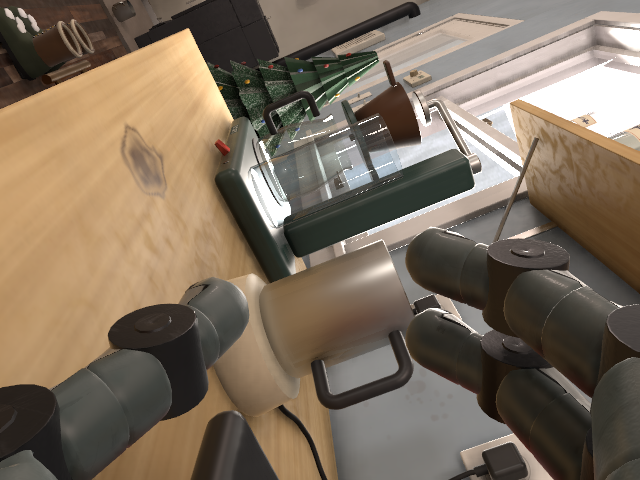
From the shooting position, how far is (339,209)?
718mm

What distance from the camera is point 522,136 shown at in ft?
2.907

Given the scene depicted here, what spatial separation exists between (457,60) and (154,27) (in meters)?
2.208

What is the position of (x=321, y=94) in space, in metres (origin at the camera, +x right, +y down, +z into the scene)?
(0.004, -0.431, 1.436)

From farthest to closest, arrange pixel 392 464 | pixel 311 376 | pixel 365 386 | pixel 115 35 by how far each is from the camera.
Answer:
pixel 115 35, pixel 311 376, pixel 392 464, pixel 365 386

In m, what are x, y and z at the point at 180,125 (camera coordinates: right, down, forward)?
(-0.161, -0.132, 0.560)

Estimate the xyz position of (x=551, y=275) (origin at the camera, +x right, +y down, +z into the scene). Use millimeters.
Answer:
(43, 7, 91)

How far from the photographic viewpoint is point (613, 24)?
1702 millimetres

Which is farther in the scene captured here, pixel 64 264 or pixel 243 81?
pixel 243 81

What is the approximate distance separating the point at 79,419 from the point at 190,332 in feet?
0.086

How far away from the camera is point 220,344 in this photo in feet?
0.373

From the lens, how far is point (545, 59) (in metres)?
1.830

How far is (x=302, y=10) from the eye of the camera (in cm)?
397.3

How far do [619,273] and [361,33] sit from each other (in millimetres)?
3286

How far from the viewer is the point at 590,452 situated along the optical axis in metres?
0.080

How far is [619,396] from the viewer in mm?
62

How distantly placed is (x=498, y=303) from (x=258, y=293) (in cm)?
34.7

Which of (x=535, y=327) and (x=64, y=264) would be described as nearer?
(x=535, y=327)

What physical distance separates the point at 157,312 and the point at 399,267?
2.925 ft

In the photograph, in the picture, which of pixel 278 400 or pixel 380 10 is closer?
pixel 278 400

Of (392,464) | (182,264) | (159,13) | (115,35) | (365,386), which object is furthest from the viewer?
(159,13)

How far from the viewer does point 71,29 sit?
75.84 inches

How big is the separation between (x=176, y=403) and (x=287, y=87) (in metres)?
1.390
